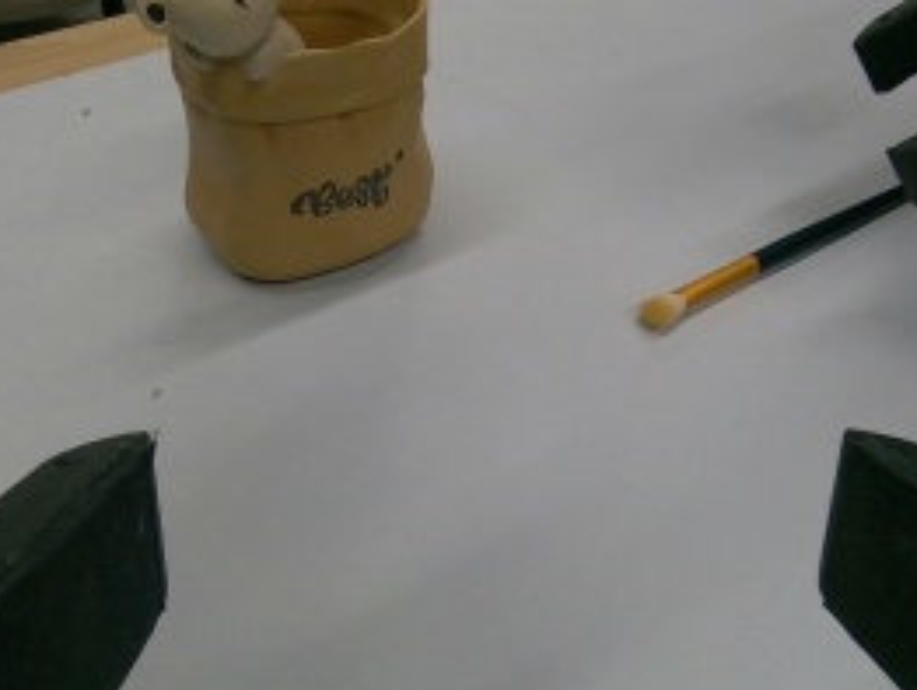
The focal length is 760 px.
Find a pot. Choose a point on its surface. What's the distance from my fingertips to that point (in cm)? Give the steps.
Where the fingertips would meet: at (478, 471), depth ≈ 11.4 cm
Pot: at (306, 148), depth ≈ 22.3 cm
Ahead = object depth - fingertip depth = 22.3 - 11.4 = 10.9 cm
Right of the fingertips ≈ -4.1 cm
Down from the fingertips ≈ -8.7 cm
Total distance = sqrt(ahead^2 + right^2 + down^2) = sqrt(10.9^2 + (-4.1)^2 + (-8.7)^2) = 14.5 cm
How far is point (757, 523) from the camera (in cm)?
20.4
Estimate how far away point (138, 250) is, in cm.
27.5
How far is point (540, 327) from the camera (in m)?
0.25
